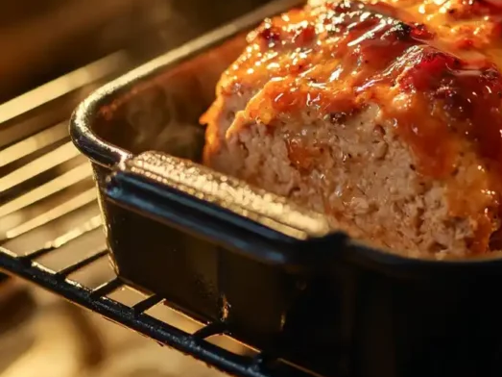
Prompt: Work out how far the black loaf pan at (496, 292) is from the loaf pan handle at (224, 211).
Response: About 0.071 metres

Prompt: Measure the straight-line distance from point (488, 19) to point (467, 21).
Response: About 0.006 metres

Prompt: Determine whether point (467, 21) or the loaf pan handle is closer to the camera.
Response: The loaf pan handle

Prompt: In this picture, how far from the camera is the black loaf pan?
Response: About 0.440 metres

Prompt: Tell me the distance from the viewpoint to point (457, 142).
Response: About 0.470 metres

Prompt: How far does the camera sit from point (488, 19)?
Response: About 0.510 metres

